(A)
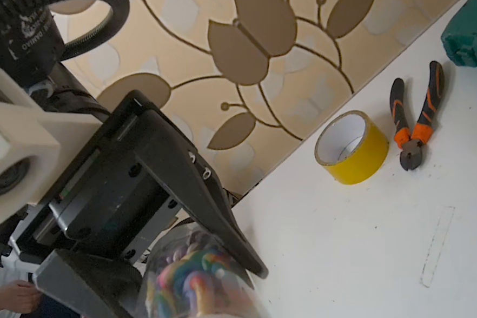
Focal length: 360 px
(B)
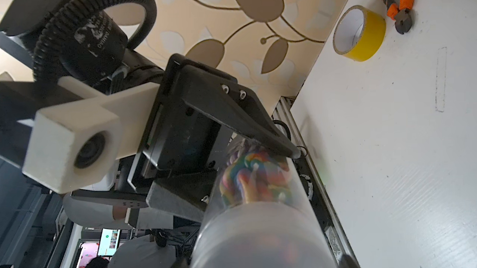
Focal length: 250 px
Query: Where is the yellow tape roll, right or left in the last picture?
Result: right
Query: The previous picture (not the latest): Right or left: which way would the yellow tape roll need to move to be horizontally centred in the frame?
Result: left
